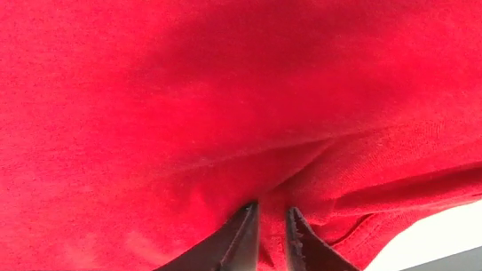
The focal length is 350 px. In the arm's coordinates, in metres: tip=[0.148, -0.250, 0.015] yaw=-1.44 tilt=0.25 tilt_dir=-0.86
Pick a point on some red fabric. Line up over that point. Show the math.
Red fabric: pixel (367, 92)
Spot straight below the gripper: (270, 213)
Error right in the picture ≈ 0.034 m
Error up in the picture ≈ 0.056 m
Picture right, in the arm's axes = (cos(yaw), sin(yaw)) = (cos(-1.44), sin(-1.44)) = (0.130, -0.991)
Picture up, in the arm's axes = (-sin(yaw), cos(yaw)) = (0.991, 0.130)
Move = error right · picture right + error up · picture up = 0.034 · (0.130, -0.991) + 0.056 · (0.991, 0.130) = (0.060, -0.026) m
New position = tip + move = (0.148, -0.250) + (0.060, -0.026) = (0.208, -0.276) m
Distance to move = √(0.060² + (-0.026)²) = 0.065 m
Lined up before moving (within 0.02 m)? 0.065 ≥ 0.02, so no
